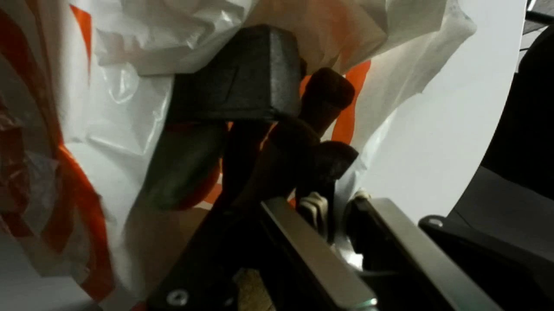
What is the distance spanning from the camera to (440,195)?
0.462 m

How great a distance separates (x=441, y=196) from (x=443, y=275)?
1.413 ft

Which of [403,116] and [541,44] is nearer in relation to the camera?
[403,116]

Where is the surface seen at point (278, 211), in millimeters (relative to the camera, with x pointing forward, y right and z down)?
(114, 0, 20)

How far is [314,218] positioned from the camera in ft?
0.406

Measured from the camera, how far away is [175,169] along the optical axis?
0.154m

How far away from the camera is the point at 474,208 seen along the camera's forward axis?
3.059 feet

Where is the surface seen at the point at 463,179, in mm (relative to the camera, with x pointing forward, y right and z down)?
(454, 265, 32)

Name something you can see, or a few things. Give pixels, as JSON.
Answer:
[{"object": "eraser", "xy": [242, 82]}, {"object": "toy moose", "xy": [281, 159]}]

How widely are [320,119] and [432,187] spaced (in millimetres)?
357

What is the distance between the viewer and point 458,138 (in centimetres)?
40.8

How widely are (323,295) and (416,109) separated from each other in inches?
13.36

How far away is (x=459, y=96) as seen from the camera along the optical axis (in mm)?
370

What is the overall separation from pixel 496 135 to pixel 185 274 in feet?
3.037

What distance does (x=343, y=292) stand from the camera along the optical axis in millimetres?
74

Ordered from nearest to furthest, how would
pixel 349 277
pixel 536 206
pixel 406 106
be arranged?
pixel 349 277 < pixel 406 106 < pixel 536 206

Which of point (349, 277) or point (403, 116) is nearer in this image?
point (349, 277)

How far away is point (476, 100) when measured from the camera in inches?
14.89
